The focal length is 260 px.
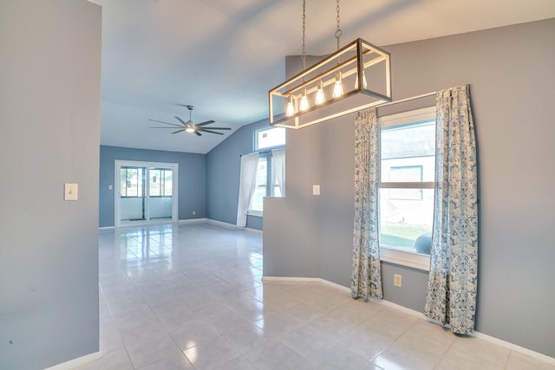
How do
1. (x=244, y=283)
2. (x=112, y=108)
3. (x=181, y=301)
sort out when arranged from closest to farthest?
(x=181, y=301), (x=244, y=283), (x=112, y=108)

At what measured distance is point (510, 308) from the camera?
80.8 inches

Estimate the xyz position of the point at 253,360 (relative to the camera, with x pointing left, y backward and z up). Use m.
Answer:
(0.17, -1.90, -1.27)

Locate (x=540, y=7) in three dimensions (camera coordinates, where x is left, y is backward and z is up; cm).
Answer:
(-185, -184, 125)

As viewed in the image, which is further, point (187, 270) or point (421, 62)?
point (187, 270)

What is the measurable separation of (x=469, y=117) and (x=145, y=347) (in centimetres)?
323

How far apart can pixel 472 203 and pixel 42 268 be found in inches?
128

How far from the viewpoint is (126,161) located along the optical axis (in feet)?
25.9

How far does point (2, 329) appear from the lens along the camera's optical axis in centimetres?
164

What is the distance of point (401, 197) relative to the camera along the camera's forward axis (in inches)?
109

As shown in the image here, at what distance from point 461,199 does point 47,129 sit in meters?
3.21

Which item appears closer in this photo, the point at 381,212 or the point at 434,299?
the point at 434,299

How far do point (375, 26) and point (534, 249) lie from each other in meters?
2.30

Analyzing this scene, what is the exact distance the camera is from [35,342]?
68.7 inches

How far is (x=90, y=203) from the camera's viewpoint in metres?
1.95

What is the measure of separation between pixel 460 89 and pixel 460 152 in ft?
1.80

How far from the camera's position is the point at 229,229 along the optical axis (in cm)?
764

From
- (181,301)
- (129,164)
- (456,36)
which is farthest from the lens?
(129,164)

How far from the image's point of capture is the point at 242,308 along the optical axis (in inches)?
106

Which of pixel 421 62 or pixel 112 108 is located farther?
pixel 112 108

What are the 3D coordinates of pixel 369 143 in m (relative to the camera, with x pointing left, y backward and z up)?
(-0.99, -2.82, 0.45)

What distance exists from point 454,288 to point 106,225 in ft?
27.3
